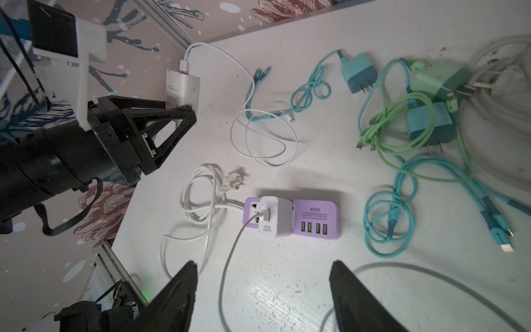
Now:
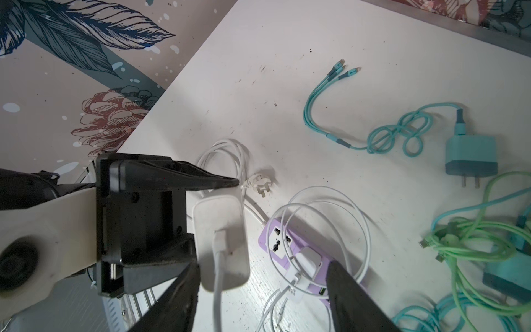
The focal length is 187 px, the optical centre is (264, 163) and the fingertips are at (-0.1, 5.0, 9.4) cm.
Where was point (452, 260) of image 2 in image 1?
[376, 140]
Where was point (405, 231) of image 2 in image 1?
[346, 148]
